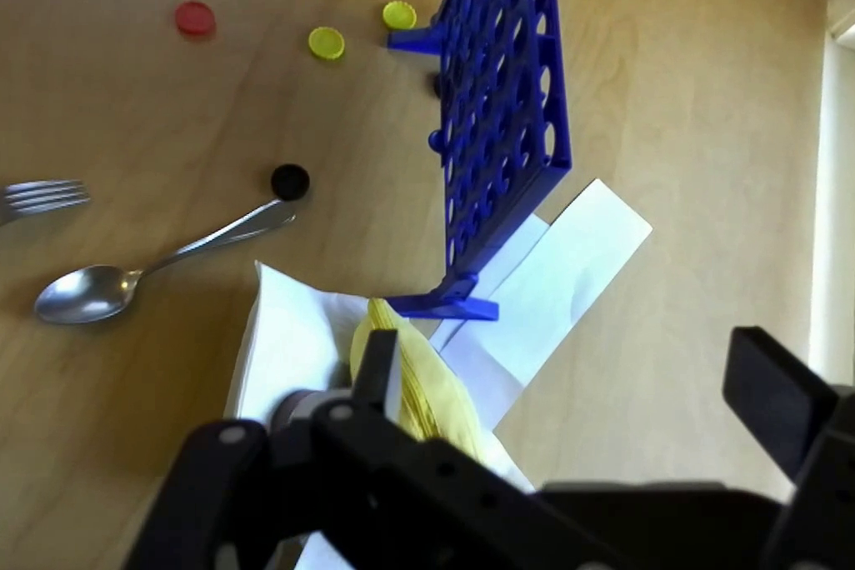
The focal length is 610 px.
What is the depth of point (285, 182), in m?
0.511
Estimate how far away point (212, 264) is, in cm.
48.0
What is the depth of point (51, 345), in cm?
43.4
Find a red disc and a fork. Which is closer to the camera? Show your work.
Red disc: pixel (194, 18), depth: about 54.0 cm
Fork: pixel (24, 204), depth: about 44.4 cm
Compare the depths: 44.4 < 54.0
Closer: fork
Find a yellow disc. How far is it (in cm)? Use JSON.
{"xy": [326, 43], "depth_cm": 56.6}
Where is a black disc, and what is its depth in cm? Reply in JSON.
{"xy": [289, 182], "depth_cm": 51.2}
